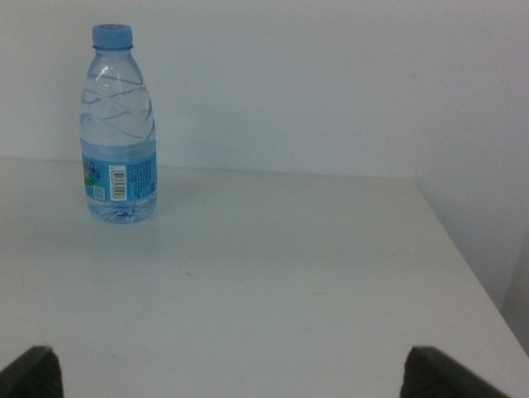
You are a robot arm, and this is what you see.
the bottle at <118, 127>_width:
6.2 cm
